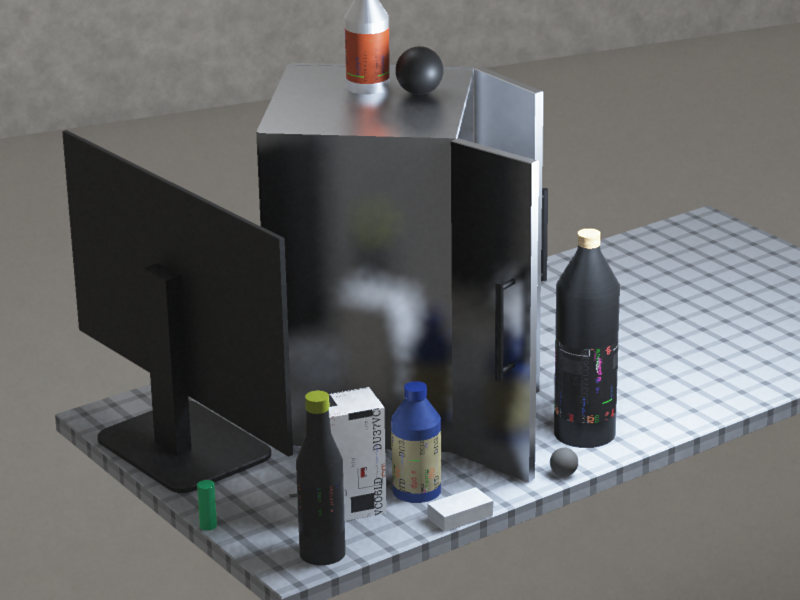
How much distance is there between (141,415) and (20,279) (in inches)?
89.86

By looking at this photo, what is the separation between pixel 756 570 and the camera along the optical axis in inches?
169.13

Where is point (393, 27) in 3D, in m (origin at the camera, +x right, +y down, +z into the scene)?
(-0.019, -0.792, 6.663)

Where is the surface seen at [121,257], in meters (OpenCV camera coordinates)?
(-0.391, -0.060, 3.217)

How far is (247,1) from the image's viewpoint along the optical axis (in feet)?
21.22

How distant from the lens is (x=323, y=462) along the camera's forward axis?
289.8cm

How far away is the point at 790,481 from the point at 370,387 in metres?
1.64

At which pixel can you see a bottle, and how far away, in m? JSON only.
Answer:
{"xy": [320, 487], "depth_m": 2.908}

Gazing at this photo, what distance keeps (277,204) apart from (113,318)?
1.155ft

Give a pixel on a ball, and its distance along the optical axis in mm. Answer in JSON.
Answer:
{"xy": [564, 462], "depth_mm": 3132}

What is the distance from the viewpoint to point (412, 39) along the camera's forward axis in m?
6.70

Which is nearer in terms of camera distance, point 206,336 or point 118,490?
point 206,336

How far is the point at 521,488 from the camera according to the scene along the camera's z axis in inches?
123.15

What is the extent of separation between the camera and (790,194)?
592.0cm

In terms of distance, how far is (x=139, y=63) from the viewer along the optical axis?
6.42 meters

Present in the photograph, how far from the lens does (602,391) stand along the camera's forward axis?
10.477ft

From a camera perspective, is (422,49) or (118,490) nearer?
(422,49)

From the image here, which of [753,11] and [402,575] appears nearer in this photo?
[402,575]

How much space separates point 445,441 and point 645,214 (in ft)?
8.84
